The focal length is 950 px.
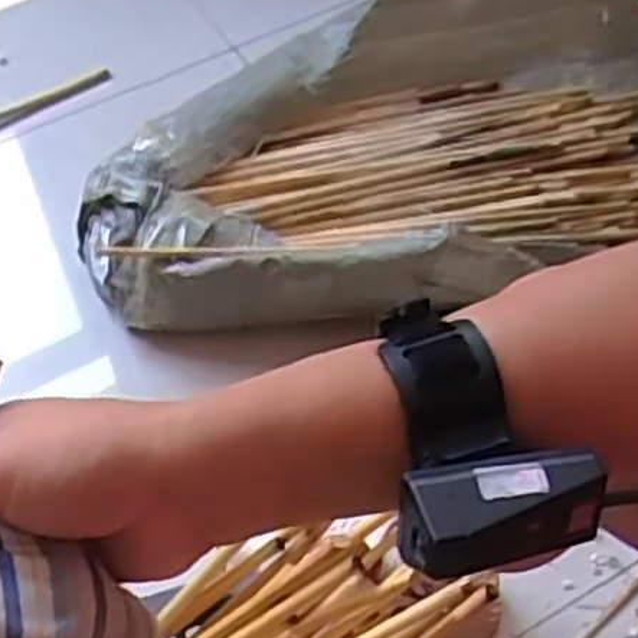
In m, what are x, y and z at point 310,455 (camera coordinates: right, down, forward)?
(-0.003, 0.046, 0.313)

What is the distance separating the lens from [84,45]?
4.679 ft

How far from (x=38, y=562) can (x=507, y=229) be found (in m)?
0.773

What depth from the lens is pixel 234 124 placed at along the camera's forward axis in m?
1.060

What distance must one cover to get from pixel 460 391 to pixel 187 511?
0.100 metres

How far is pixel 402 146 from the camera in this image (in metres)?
1.068

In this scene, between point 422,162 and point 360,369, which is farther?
point 422,162

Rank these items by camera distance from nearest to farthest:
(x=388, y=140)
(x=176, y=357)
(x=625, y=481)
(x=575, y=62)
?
(x=625, y=481) < (x=176, y=357) < (x=388, y=140) < (x=575, y=62)

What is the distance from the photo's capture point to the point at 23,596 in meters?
0.302

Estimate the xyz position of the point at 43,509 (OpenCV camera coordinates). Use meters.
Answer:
(-0.090, 0.062, 0.302)

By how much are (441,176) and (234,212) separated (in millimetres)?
232

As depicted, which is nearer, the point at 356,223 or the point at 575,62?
the point at 356,223

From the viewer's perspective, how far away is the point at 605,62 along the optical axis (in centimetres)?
118.5

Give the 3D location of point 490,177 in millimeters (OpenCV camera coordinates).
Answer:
(184, -149, 1043)

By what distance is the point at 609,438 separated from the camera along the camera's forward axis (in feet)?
1.107

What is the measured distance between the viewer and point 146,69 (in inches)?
56.78

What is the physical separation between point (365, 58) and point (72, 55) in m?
0.512

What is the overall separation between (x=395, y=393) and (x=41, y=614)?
138 millimetres

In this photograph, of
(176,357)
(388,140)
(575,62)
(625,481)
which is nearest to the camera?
(625,481)

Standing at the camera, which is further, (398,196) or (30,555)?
(398,196)

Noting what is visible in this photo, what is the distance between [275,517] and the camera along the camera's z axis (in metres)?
0.320

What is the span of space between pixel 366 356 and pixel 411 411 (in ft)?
0.094

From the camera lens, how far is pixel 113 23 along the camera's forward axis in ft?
4.536
